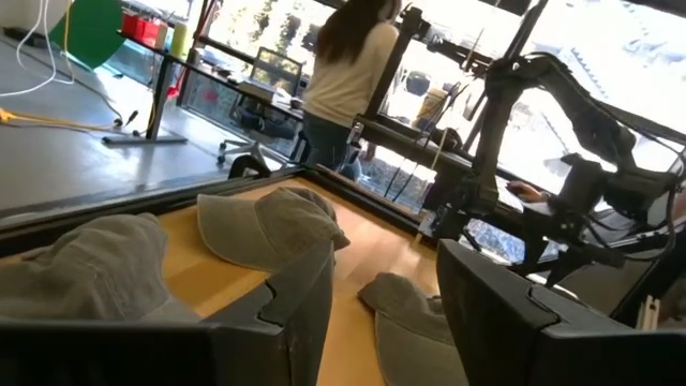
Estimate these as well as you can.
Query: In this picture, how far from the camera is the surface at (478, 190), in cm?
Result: 70.5 centimeters, roughly.
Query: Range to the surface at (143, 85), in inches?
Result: Looks like 154.5 inches.
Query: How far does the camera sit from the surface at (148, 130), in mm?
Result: Around 3177 millimeters.
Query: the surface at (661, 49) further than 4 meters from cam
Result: No
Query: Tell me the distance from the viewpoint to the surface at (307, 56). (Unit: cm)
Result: Looks like 356.1 centimeters.
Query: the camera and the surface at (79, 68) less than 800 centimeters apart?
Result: Yes
